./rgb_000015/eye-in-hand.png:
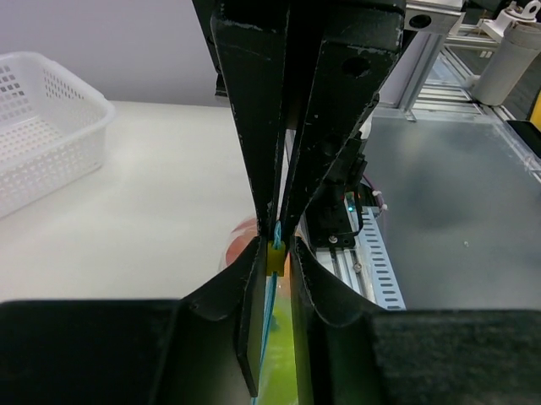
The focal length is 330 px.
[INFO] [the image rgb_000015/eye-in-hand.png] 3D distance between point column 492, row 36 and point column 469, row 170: 0.74 meters
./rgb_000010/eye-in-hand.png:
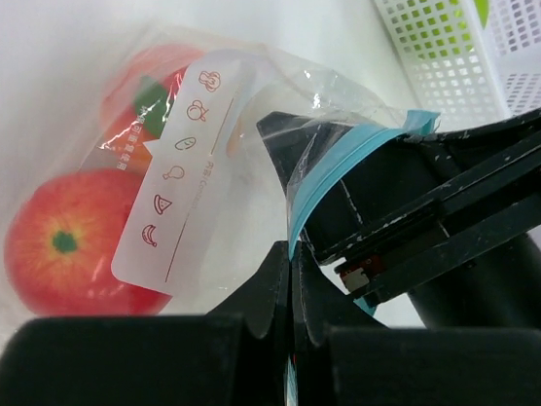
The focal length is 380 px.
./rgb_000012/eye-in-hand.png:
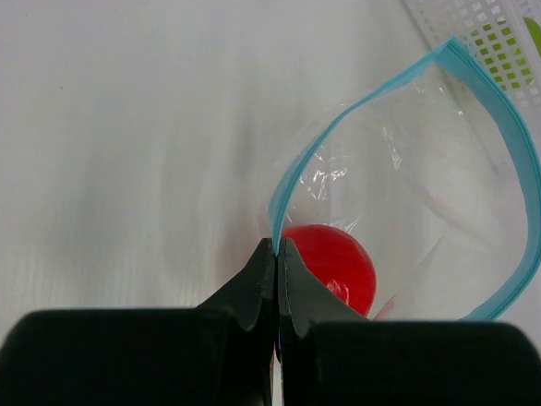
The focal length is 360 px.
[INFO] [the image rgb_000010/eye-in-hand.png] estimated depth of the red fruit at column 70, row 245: 0.18 meters
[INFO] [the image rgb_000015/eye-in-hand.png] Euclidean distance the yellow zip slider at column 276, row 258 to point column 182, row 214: 0.38 meters
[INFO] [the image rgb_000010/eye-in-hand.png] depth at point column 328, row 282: 0.10 meters
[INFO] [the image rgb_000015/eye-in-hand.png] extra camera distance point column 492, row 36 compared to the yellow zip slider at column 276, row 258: 0.94 meters
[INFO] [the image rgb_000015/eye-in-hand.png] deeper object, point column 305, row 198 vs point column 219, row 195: Point column 219, row 195
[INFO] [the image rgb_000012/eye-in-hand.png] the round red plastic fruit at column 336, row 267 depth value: 0.22 meters
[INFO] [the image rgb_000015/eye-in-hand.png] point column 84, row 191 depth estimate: 0.50 meters
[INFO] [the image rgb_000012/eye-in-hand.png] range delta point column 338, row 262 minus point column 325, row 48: -0.11 meters
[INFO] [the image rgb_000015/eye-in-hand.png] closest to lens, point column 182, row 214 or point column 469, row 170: Point column 182, row 214
